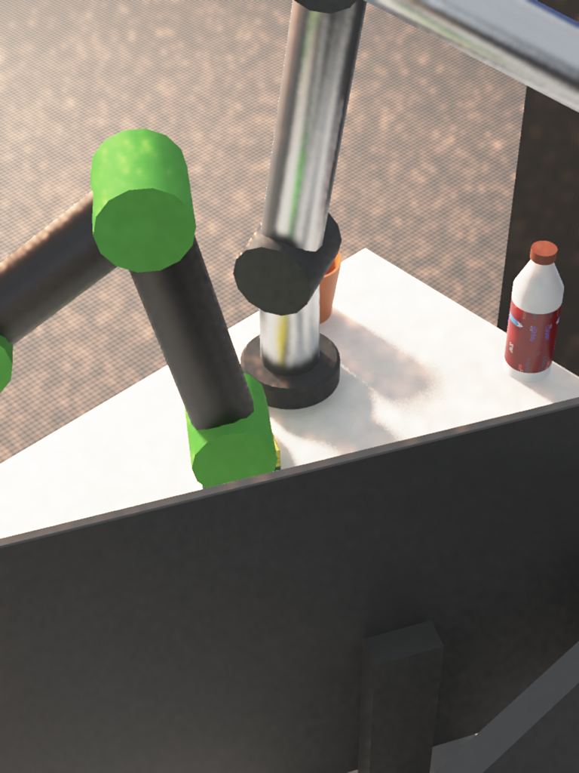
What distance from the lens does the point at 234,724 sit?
983 mm

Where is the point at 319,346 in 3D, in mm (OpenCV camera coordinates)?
(36, -49, 1557)

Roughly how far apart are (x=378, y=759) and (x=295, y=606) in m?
0.201

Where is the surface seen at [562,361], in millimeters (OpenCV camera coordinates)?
(452, -41, 2121)

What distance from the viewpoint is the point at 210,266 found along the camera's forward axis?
2774 millimetres

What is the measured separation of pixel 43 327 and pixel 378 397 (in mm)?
1238

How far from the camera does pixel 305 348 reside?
1520 mm

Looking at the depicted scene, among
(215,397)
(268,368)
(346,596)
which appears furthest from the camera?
(268,368)

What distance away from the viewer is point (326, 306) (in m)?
1.648

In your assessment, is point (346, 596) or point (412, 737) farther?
point (412, 737)

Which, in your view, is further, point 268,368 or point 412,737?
point 268,368

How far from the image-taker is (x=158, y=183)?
1036mm

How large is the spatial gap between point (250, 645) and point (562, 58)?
0.609 meters

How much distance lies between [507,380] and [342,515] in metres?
0.765

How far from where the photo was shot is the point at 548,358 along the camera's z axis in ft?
5.124

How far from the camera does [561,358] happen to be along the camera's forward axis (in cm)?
211.8

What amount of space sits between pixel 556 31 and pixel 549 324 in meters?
0.438

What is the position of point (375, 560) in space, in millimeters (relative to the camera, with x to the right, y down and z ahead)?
(61, 123, 903)

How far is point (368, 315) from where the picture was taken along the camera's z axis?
1.678 meters

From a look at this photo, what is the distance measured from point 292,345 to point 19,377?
1143 mm

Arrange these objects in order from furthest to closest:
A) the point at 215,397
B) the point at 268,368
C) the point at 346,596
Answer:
1. the point at 268,368
2. the point at 215,397
3. the point at 346,596

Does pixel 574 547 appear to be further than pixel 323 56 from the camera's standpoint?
No

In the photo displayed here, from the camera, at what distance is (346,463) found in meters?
0.826
